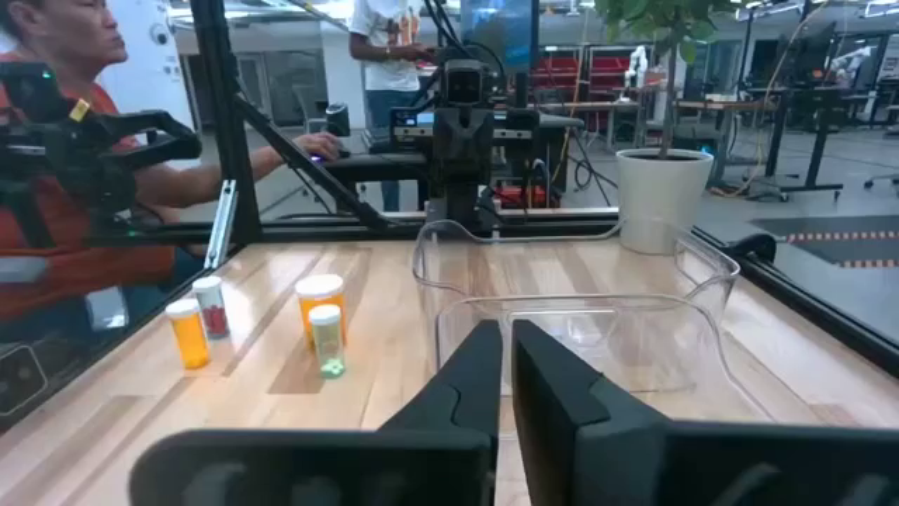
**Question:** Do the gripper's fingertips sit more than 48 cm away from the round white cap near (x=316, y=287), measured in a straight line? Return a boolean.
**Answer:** false

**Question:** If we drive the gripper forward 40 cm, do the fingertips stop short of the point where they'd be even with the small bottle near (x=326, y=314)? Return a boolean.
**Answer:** false

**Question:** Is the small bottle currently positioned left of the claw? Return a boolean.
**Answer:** true

